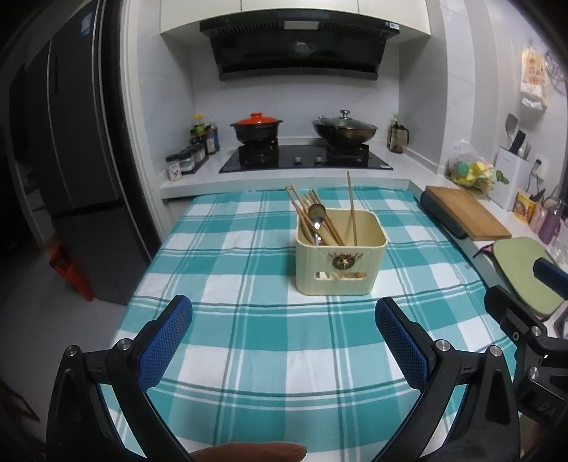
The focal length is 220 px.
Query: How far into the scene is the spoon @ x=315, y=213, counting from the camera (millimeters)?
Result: 418 millimeters.
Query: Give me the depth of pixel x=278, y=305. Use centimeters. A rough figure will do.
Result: 40 centimeters.
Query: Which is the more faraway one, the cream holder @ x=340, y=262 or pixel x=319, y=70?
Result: Pixel x=319, y=70.
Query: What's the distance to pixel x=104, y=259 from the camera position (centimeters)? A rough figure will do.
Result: 95 centimeters.
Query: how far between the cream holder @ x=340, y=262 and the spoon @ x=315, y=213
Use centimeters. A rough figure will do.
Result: 11 centimeters.
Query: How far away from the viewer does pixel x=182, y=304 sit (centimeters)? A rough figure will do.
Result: 10 centimeters.
